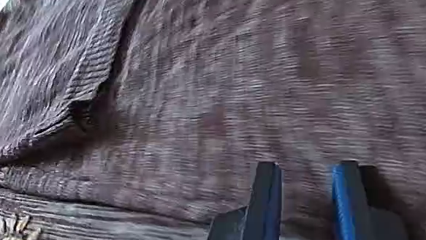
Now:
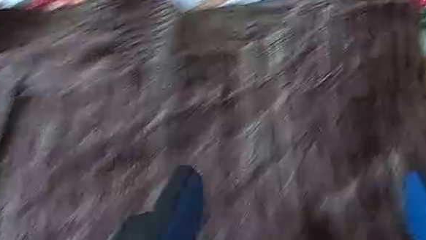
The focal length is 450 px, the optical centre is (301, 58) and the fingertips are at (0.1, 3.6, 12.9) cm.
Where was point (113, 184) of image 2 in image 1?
[221, 9]
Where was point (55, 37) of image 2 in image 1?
out of view
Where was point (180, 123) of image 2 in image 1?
out of view
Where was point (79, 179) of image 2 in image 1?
[192, 11]
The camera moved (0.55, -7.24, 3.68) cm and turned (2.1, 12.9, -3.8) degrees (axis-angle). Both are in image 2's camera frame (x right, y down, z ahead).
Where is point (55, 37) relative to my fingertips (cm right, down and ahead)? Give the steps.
Same point in image 1: out of view, so can't triangulate
Depth ≈ 23.0 cm
Right of the camera ≈ -14.1 cm
Down from the camera ≈ -1.2 cm
Offset = (right, down, depth) - fingertips = (-14.1, -1.2, 23.0) - (0.1, 3.6, 12.9) = (-14.2, -4.8, 10.1) cm
Between the fingers? no
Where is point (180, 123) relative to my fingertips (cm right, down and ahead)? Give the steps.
Same point in image 1: out of view, so can't triangulate
Depth ≈ 16.9 cm
Right of the camera ≈ -4.7 cm
Down from the camera ≈ 2.5 cm
Offset = (right, down, depth) - fingertips = (-4.7, 2.5, 16.9) - (0.1, 3.6, 12.9) = (-4.8, -1.1, 4.0) cm
Between the fingers? no
